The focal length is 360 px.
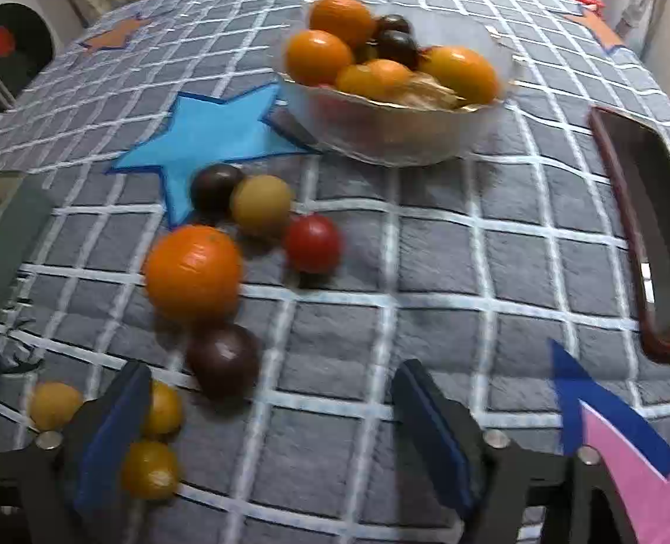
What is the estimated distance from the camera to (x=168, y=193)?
0.17m

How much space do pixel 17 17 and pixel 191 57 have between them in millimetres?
1422

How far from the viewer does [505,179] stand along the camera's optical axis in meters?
0.16

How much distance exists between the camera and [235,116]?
20.2cm

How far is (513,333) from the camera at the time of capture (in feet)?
0.41

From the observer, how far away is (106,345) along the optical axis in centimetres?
13.6

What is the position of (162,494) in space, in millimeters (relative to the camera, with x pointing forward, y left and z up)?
(98, 56, -78)

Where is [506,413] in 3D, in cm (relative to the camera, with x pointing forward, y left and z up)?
(11.5, -6.4, -5.0)

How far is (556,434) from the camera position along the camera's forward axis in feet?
0.35

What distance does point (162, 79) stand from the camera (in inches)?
9.48

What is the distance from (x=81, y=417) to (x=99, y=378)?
68mm

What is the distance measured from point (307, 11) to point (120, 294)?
0.18 m

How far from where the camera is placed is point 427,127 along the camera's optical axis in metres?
0.14

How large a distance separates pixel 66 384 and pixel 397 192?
0.583 ft

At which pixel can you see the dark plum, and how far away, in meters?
(222, 360), 0.113 meters

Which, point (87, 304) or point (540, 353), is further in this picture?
point (87, 304)

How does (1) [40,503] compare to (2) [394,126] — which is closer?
(1) [40,503]

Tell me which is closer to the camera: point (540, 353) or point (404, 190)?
point (540, 353)
